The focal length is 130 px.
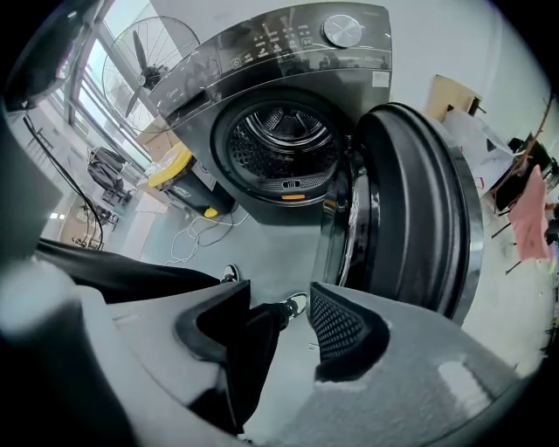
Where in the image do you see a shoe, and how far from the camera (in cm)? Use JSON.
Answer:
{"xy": [299, 304], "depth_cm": 56.2}

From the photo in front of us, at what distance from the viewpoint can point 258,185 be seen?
558mm

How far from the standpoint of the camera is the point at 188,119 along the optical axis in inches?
10.53

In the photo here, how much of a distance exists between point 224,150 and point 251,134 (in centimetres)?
41.1

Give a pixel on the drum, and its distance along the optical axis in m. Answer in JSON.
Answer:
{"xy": [284, 139], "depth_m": 0.736}

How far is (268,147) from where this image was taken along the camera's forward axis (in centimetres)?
74.2

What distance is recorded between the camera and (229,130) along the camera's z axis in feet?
1.031

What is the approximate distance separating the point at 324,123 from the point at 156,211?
1974mm

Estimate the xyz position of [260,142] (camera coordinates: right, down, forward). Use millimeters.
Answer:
(-116, -456, 716)

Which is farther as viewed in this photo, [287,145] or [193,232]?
[193,232]

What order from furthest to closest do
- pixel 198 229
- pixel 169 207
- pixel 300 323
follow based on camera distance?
pixel 169 207, pixel 198 229, pixel 300 323

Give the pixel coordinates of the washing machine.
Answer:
[261, 52]

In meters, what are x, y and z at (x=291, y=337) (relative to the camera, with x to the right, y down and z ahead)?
(0.055, 0.586, 0.528)

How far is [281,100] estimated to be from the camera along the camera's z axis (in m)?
0.238

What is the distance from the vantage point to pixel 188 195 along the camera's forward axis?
746 millimetres

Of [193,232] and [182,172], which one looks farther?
[193,232]

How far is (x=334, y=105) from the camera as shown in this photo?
228 millimetres

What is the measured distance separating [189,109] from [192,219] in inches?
41.03

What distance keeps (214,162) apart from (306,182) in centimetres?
35.4

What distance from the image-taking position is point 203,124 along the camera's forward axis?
287 mm
